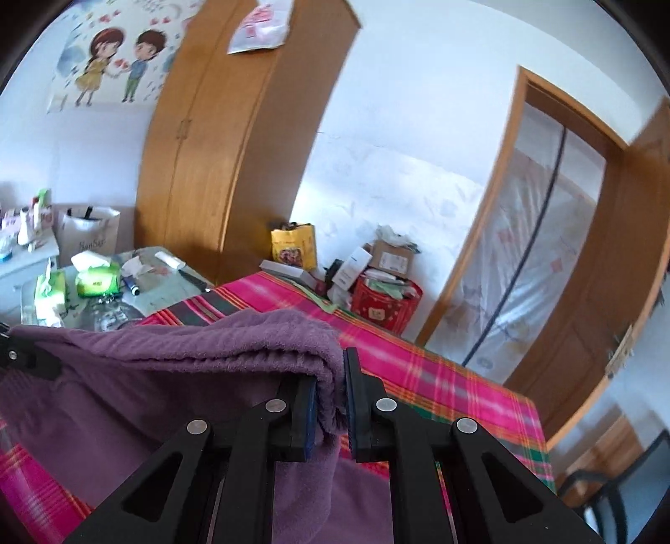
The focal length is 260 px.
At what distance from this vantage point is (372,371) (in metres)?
0.423

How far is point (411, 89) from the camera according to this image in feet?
3.316

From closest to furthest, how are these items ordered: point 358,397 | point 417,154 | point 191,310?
1. point 358,397
2. point 191,310
3. point 417,154

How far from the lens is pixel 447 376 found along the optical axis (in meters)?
0.465

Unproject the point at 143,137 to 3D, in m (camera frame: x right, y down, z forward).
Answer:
(-1.100, -0.863, 0.984)

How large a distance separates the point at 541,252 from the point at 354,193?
122.6cm

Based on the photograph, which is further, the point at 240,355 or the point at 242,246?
the point at 242,246

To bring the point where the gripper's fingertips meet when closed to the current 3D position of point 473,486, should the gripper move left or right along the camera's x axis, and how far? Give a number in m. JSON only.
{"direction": "right", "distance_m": 0.032}

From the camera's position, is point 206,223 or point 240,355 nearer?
point 240,355

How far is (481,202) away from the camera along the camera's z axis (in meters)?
1.079

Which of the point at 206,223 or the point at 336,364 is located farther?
the point at 206,223

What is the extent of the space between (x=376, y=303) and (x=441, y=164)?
2.490 ft

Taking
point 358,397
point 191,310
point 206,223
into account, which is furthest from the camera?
point 206,223

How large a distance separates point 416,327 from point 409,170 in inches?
33.34

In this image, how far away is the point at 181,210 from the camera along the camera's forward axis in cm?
102.1

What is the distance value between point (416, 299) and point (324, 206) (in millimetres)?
700

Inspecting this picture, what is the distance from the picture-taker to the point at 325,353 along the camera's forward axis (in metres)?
0.100

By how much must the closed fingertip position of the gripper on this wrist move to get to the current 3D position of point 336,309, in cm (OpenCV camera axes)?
(0.1, 1.0, 44.0)

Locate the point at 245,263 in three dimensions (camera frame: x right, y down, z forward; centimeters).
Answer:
(-44.9, -12.3, 123.7)

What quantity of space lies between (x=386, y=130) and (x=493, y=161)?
570 mm

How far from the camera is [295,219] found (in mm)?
1470

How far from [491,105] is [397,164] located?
2.104 feet

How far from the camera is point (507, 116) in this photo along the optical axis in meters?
0.870

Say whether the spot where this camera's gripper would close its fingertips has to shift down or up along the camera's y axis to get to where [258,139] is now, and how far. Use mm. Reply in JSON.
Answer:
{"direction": "up", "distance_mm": 635}

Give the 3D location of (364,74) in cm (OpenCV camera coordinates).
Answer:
(16.5, -117.9, 106.0)

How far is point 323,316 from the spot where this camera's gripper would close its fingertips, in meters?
0.404

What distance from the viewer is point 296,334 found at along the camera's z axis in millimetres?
102
